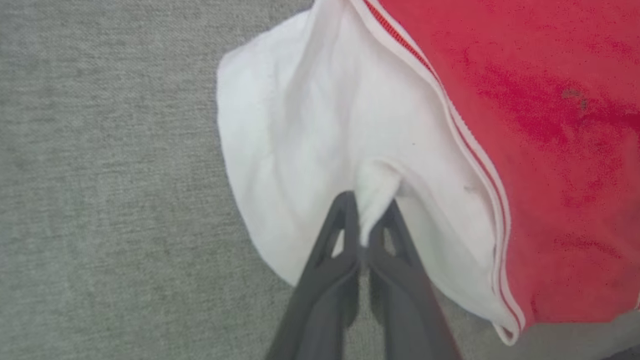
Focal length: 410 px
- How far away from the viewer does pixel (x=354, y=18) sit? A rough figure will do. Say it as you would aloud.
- one hundred fifty-one millimetres
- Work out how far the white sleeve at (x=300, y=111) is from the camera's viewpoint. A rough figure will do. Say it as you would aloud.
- one hundred forty-five millimetres
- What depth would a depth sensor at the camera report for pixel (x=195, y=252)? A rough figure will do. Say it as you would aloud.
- one hundred forty-eight millimetres
